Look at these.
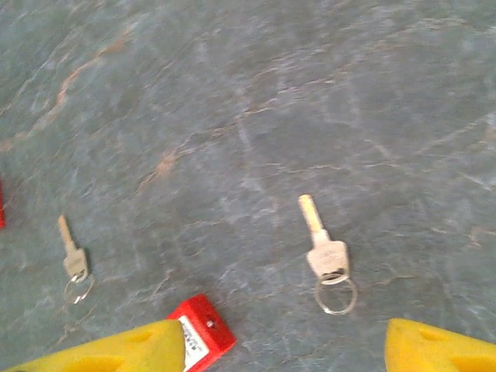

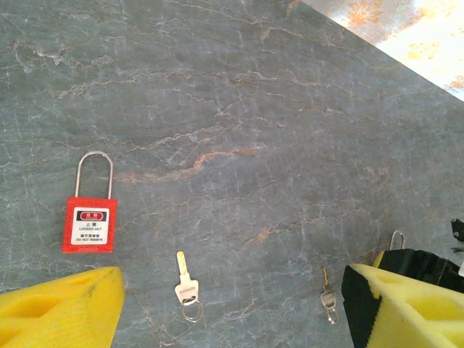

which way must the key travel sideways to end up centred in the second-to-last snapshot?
right
